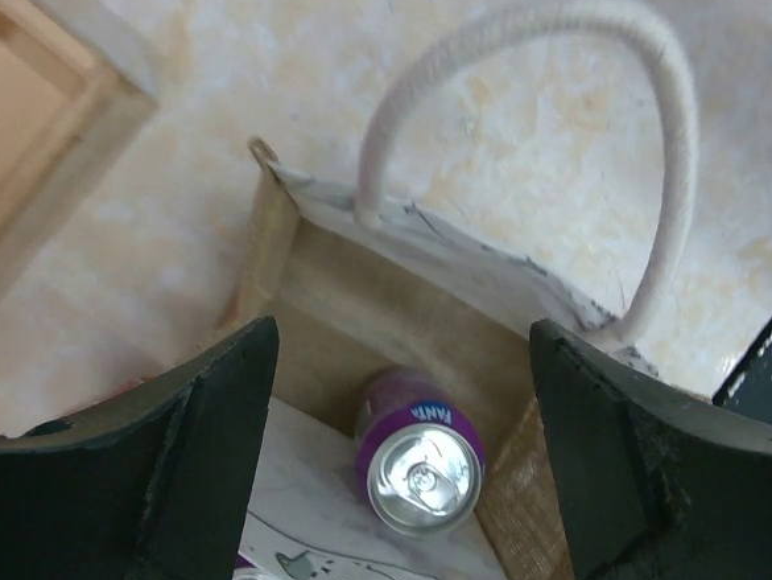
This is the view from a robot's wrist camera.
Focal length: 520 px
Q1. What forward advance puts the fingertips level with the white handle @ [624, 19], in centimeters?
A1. 4.8 cm

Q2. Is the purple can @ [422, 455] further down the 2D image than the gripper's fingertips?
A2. yes

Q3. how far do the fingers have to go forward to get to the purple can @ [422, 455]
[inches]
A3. 0.3 in

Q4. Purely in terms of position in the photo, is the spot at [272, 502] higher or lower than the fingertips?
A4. lower

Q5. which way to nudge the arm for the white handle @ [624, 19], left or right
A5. right

